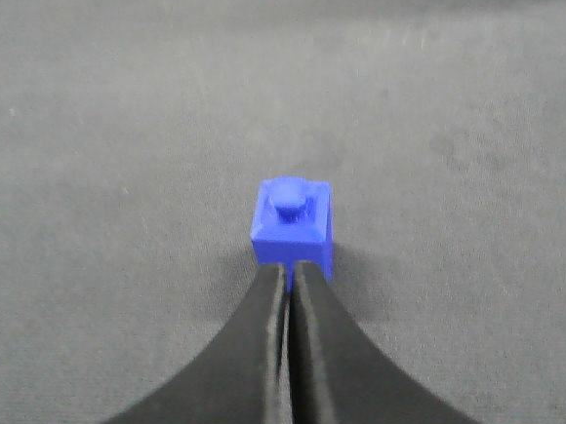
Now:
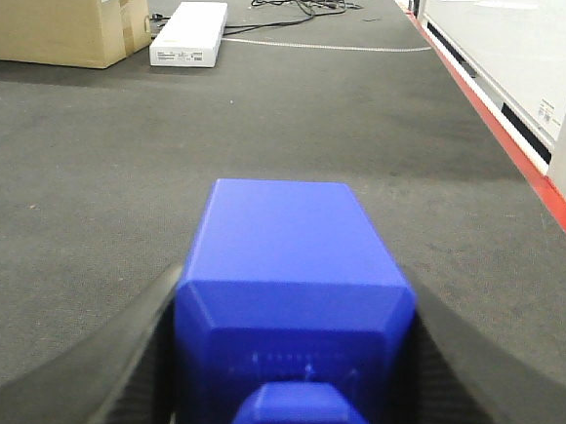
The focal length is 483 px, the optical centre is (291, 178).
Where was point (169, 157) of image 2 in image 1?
[153, 24]
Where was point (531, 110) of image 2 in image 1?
out of view
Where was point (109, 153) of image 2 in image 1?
[85, 28]
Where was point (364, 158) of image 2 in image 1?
out of view
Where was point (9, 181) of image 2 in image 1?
out of view
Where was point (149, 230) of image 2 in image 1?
[146, 125]
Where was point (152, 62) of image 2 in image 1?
out of view
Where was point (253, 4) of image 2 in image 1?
out of view
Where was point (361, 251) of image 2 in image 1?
moved
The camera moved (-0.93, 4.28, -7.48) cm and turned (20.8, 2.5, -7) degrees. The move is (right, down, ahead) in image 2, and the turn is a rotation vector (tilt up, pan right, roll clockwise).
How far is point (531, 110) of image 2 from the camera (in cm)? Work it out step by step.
Same point in image 1: out of view, so can't triangulate
Depth ≈ 78.4 cm
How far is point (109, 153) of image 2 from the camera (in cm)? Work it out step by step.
Same point in image 1: (85, 28)
Lens distortion: small
Without the rotation = (85, 28) rotated by (-20.8, -2.5, 7) degrees = (80, 182)
Shift in x = 80 − 109 = -29 px
Pixels from centre = 80 − 291 = -211 px
Depth = (focal length × move right − pixels from centre × move ahead) / shift = (483 × (-0.93) − (-211) × (-7.48)) / (-29) = (-449.19 − 1578.28) / (-29) = -2027.47 / (-29) = 69.9 cm
